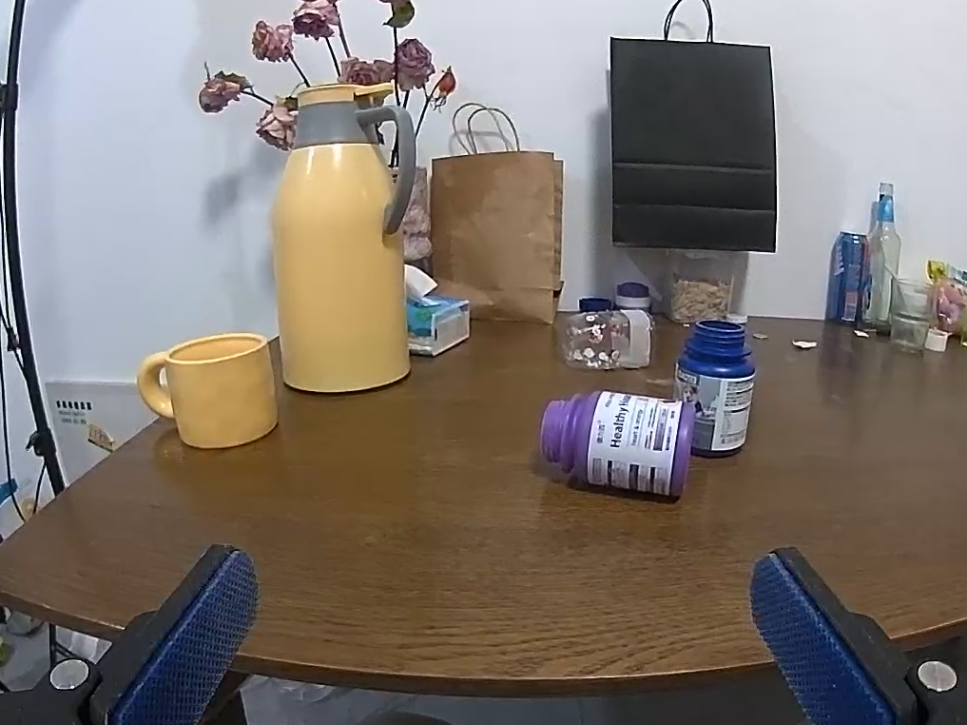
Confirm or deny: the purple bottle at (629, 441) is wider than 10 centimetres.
no
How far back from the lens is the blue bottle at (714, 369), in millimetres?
approx. 409 millimetres
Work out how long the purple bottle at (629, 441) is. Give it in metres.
approx. 0.098 metres
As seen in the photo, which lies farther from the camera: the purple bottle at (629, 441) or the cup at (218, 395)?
the cup
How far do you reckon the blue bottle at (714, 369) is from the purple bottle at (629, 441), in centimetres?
approx. 10.5 centimetres
